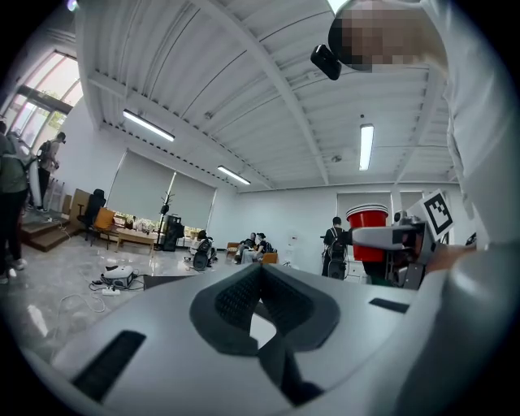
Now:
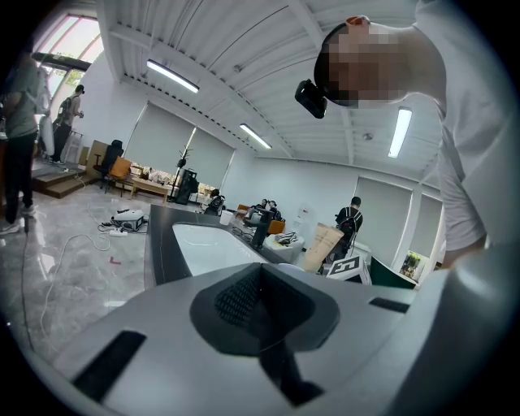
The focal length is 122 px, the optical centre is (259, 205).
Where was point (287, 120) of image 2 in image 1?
[260, 157]
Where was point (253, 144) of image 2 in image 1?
[232, 181]
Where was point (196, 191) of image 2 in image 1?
[182, 235]
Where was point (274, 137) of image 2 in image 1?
[251, 173]
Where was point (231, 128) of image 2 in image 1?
[209, 170]
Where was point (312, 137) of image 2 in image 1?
[286, 168]
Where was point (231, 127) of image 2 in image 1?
[210, 169]
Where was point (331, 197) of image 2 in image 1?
[315, 218]
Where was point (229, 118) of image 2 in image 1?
[206, 161]
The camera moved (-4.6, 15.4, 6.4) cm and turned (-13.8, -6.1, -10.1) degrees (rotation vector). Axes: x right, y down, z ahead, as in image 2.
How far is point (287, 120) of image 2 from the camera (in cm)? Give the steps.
In image 1: (260, 157)
Lens distortion: too large to triangulate
Depth ≈ 248.5 cm
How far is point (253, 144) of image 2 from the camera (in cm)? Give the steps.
In image 1: (232, 181)
Lens distortion: small
Without the rotation = (232, 181) rotated by (13.8, 6.1, 10.1) degrees = (251, 145)
Shift in x = 251 − 253 = -2 px, too small to triangulate
Depth ≈ 456.2 cm
